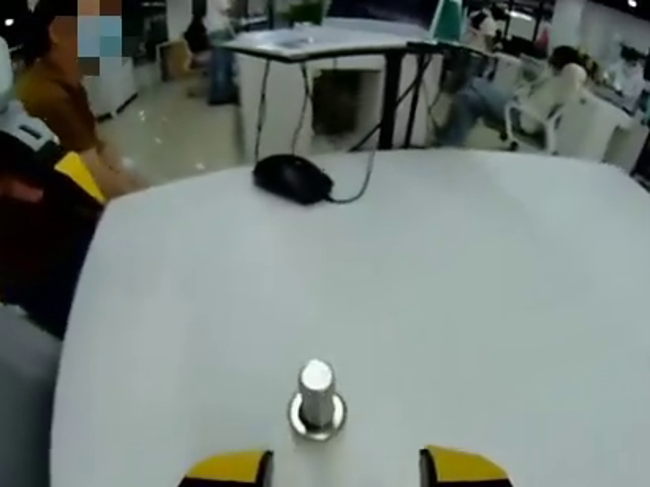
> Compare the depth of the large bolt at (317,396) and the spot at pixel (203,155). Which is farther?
That's the spot at pixel (203,155).
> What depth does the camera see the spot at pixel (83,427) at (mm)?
Looks like 181 mm.
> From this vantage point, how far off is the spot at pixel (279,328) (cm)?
It's roughly 26.0 cm from the lens.
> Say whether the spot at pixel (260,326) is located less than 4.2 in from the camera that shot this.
no
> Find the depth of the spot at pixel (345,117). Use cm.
Estimated at 237.3 cm.
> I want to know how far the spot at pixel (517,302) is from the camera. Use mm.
Approximately 281 mm.
